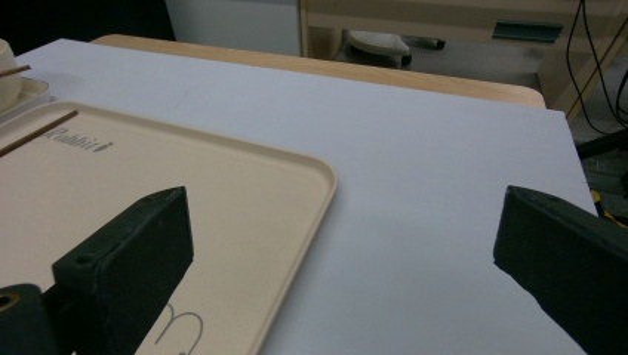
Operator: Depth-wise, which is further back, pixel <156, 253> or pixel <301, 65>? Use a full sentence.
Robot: As for pixel <156, 253> and pixel <301, 65>, the farther away is pixel <301, 65>.
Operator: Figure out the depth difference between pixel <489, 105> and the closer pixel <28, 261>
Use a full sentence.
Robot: Subtracting the depth of pixel <28, 261> from that of pixel <489, 105> gives 14.0 cm.
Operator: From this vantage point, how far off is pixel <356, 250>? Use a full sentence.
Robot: The range from the camera to pixel <356, 250> is 23.8 cm.
